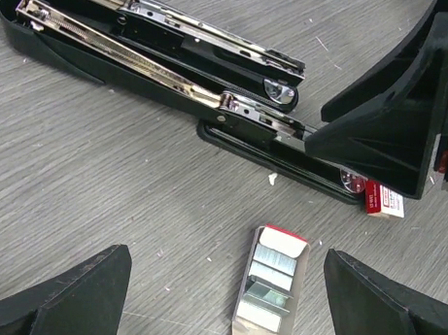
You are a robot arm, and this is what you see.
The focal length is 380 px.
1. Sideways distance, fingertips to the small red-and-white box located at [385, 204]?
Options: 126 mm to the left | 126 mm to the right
126 mm to the right
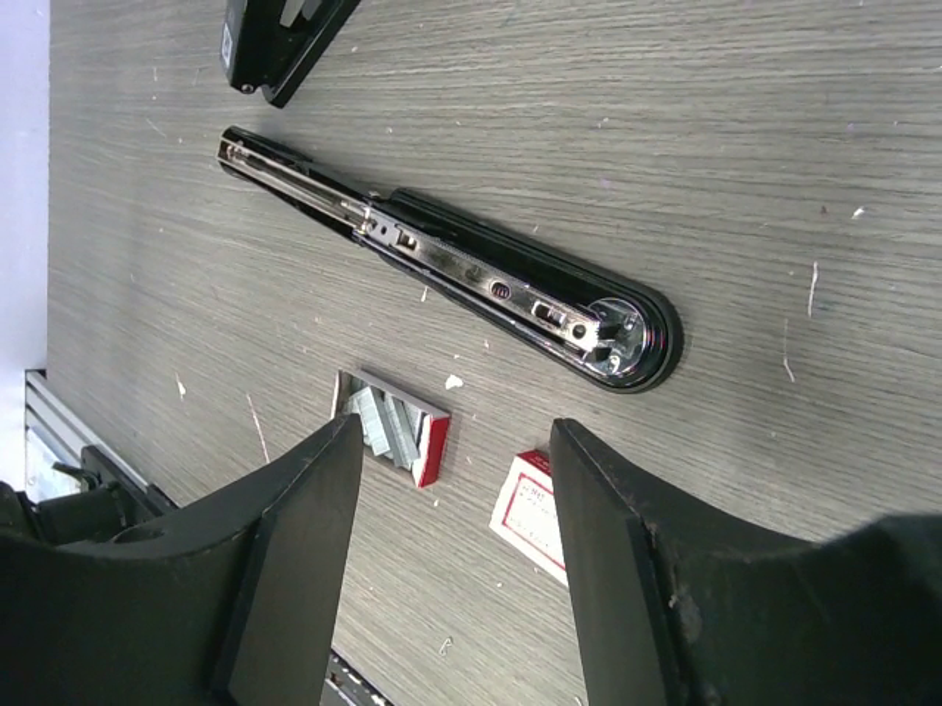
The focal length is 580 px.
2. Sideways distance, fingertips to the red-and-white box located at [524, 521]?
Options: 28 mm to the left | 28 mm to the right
28 mm to the right
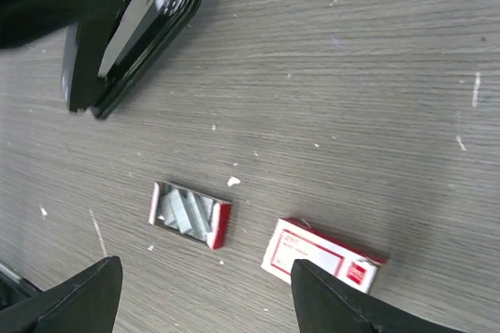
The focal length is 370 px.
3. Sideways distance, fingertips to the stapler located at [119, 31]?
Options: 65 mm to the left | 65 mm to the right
65 mm to the left
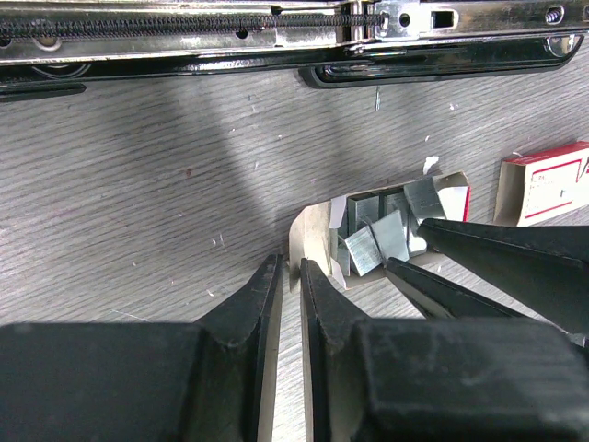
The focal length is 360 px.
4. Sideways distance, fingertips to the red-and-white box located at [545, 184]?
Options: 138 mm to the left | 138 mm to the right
138 mm to the right
